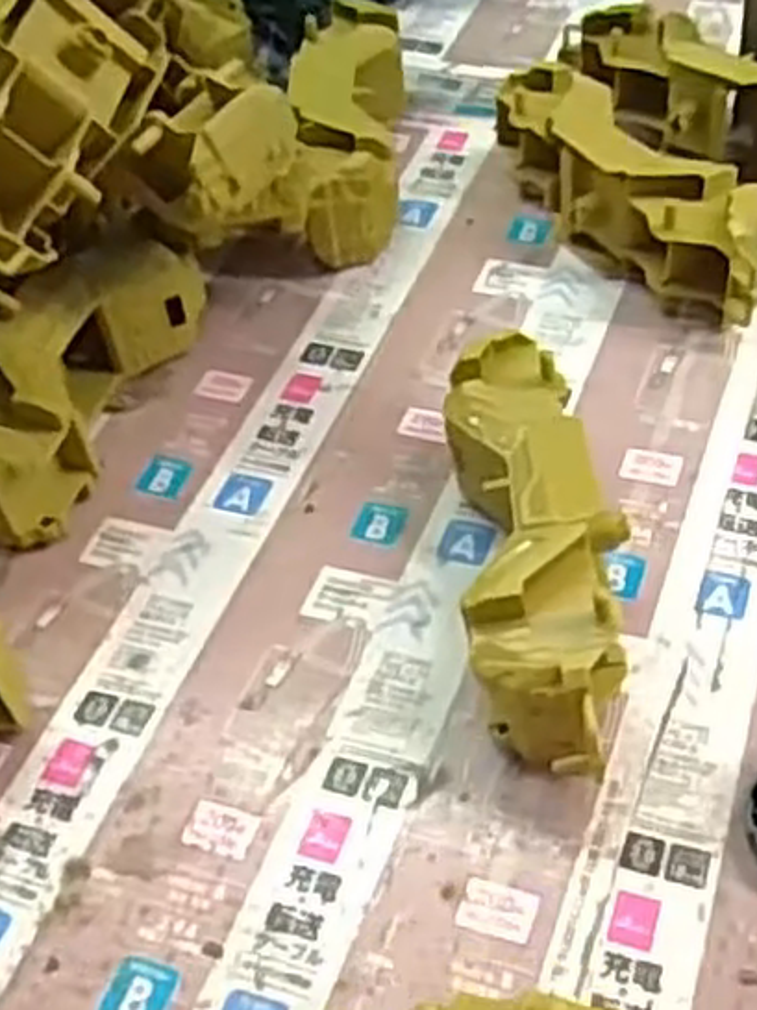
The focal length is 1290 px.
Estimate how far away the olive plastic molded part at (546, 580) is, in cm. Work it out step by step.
Edges: (523, 332), (563, 774)
Physical size ≈ 15.4 cm
Size in the image = √((563 − 523)² + (774 − 332)²) = 444 px
Distance from the camera = focal length × physical size / size in the image = 1290 × 15.4 / 444 = 44.7 cm
